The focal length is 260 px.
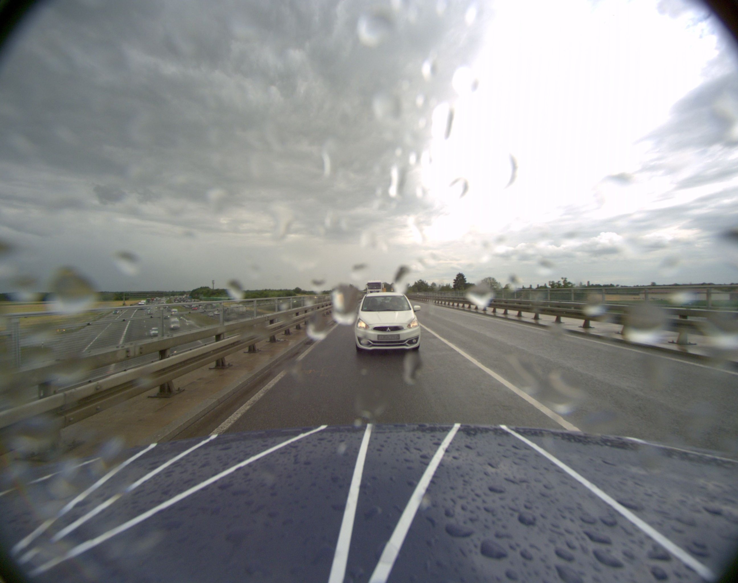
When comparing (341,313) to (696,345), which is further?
(341,313)

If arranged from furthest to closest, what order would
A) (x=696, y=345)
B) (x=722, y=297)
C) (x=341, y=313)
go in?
(x=341, y=313) > (x=722, y=297) > (x=696, y=345)

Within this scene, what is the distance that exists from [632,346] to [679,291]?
4.38 metres

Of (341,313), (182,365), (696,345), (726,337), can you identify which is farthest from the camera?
(341,313)

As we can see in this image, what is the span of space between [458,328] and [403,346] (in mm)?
5149

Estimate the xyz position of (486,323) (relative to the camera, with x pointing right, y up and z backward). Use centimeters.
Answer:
(538, -136, -1204)

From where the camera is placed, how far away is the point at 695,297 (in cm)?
836

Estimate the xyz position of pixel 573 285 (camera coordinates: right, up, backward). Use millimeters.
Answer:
(40571, 1875, -51815)

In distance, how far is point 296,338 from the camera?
8.99 meters

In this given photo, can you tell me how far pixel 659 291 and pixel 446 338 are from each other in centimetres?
800

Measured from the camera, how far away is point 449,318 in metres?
14.7

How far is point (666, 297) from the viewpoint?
920cm

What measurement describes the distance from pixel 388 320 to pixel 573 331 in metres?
6.81

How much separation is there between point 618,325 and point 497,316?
7.06 meters

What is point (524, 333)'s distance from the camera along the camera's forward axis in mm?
9321

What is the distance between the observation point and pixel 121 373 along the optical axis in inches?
119

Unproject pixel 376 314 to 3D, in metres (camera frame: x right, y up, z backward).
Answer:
(0.18, -0.57, -7.17)

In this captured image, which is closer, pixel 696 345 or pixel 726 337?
pixel 726 337

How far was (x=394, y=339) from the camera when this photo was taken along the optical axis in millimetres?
6395

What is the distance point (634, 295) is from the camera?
404 inches

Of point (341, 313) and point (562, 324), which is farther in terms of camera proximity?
point (341, 313)

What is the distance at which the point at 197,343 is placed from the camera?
4.31 metres

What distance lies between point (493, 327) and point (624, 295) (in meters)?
5.60
